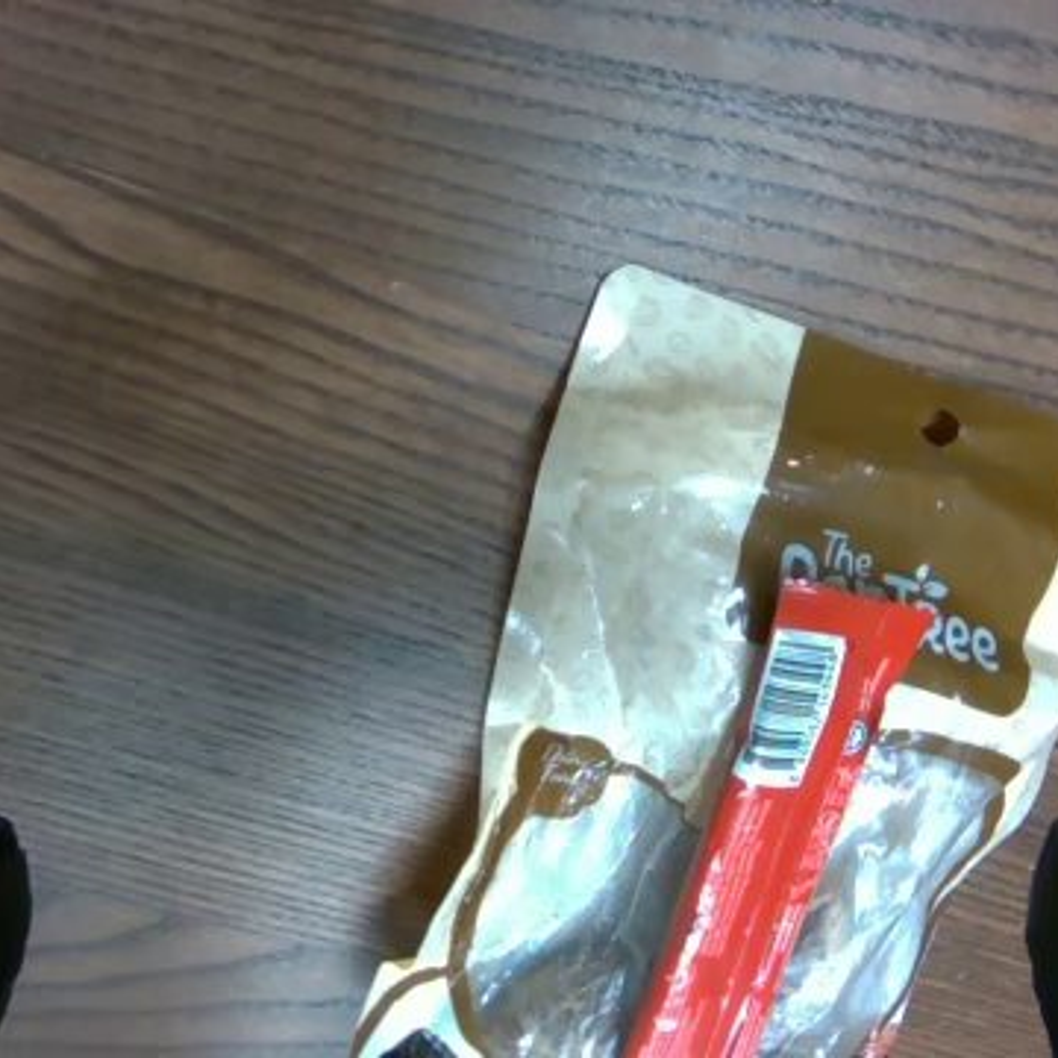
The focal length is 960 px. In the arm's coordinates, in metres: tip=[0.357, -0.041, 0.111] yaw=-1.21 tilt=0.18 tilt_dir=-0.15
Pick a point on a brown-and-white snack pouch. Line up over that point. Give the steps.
Brown-and-white snack pouch: pixel (762, 456)
Where the gripper would land: (465, 523)
Offset right in the image ≈ 0.062 m
Offset up in the image ≈ 0.017 m
Image right, in the arm's axes = (cos(yaw), sin(yaw)) = (cos(-1.21), sin(-1.21)) = (0.353, -0.936)
Image up, in the arm's axes = (-sin(yaw), cos(yaw)) = (0.936, 0.353)
Move = offset right × image right + offset up × image up = 0.062 × (0.353, -0.936) + 0.017 × (0.936, 0.353) = (0.038, -0.052) m
Goal = tip + move = (0.357, -0.041) + (0.038, -0.052) = (0.395, -0.093) m
Length of the move = √(0.038² + (-0.052)²) = 0.064 m
Already lined up (within 0.02 m)? 0.064 ≥ 0.02, so no
